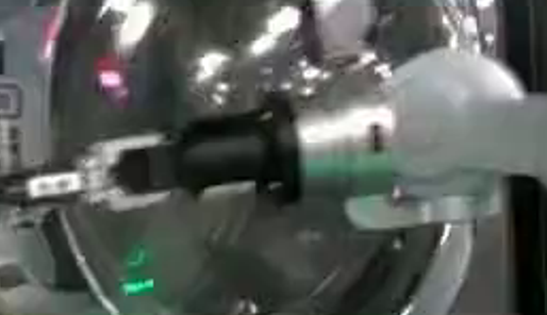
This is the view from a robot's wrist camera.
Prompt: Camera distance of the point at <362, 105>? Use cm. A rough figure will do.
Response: I'd say 48 cm.

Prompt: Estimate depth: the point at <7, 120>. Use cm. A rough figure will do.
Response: Its depth is about 53 cm.

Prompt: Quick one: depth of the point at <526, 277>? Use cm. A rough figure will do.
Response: It's 93 cm away.

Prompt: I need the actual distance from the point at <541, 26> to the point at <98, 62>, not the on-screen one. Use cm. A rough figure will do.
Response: That's roughly 57 cm.

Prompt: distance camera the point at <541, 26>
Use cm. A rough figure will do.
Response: I'd estimate 92 cm.

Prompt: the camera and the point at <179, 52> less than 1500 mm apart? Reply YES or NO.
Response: YES

